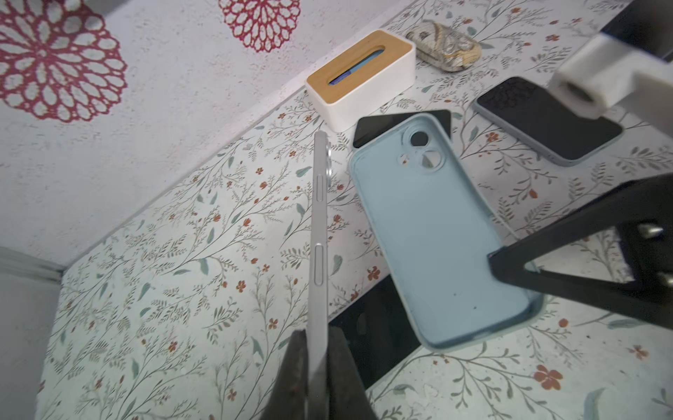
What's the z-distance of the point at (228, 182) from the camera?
Somewhere near 19.2 in.

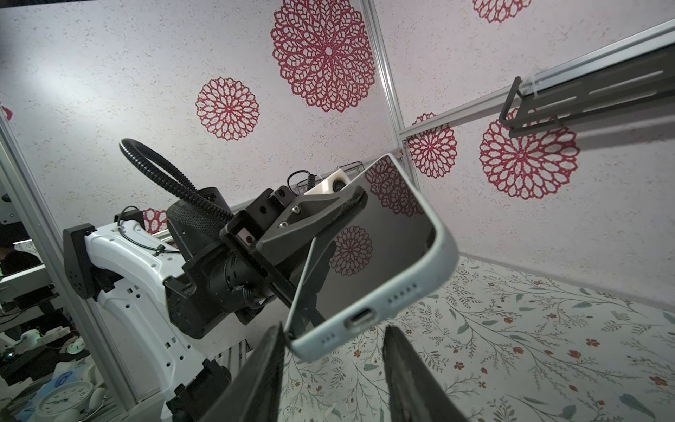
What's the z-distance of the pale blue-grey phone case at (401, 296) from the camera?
Somewhere near 2.8 in.

